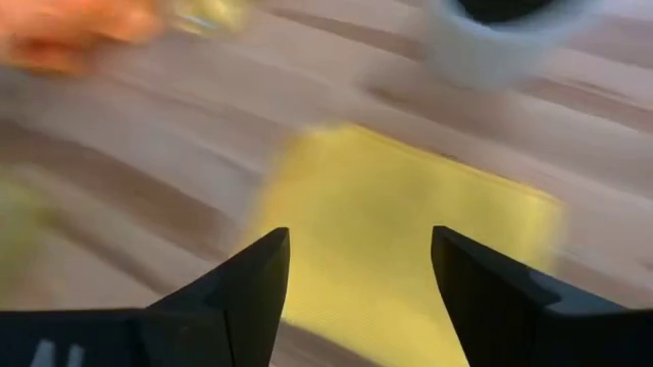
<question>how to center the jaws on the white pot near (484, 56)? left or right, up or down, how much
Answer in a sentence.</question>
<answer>Go 3.4 inches to the right and 2.3 inches up.</answer>
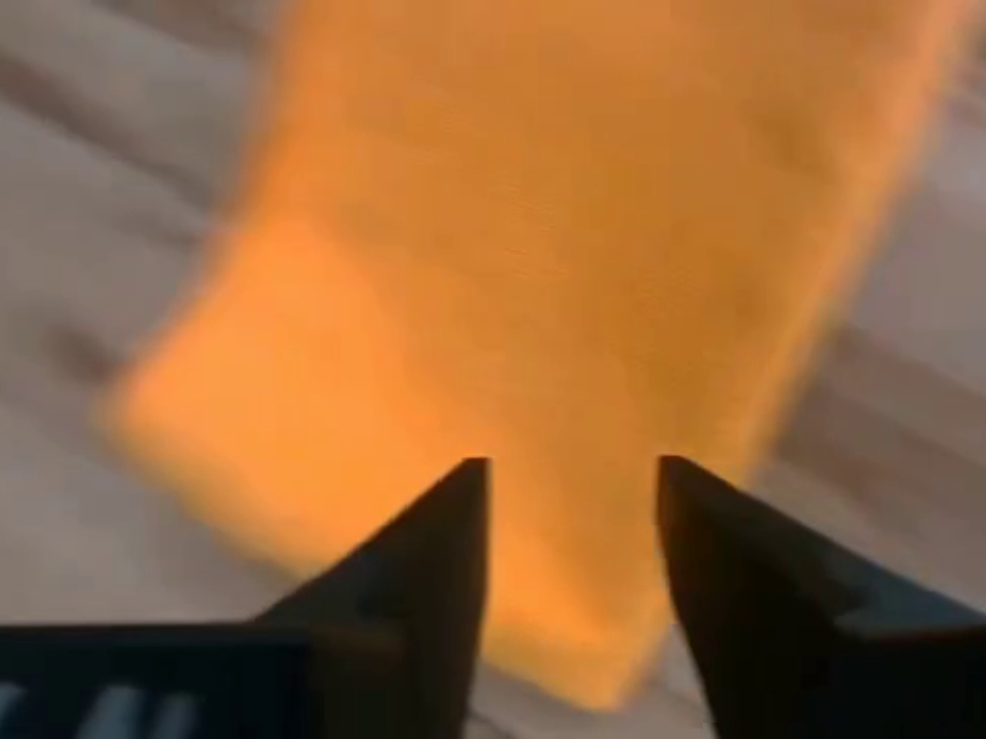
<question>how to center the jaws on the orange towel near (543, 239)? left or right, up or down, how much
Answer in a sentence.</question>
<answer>Go 0.1 inches to the left and 1.0 inches up.</answer>
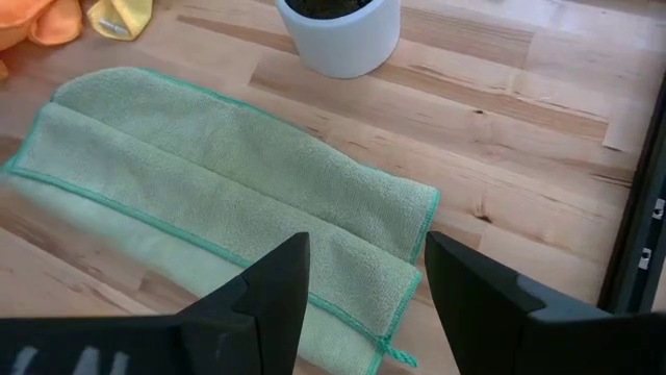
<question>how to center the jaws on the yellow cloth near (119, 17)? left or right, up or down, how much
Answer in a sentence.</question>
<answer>Go 9.7 inches to the left and 4.0 inches up.</answer>
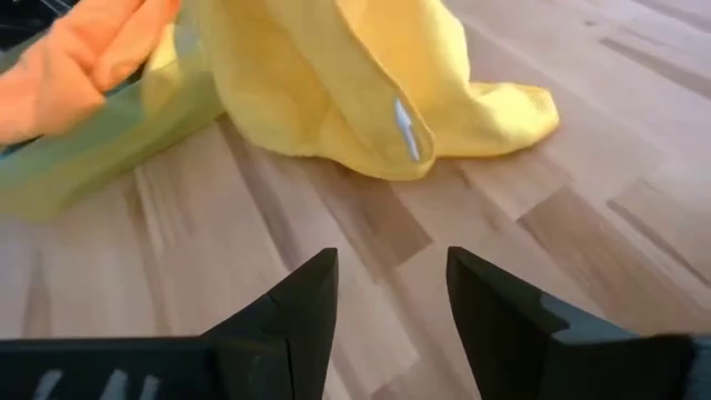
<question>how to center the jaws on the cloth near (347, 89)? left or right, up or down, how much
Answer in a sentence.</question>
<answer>Go 0.7 inches to the left and 1.7 inches up.</answer>
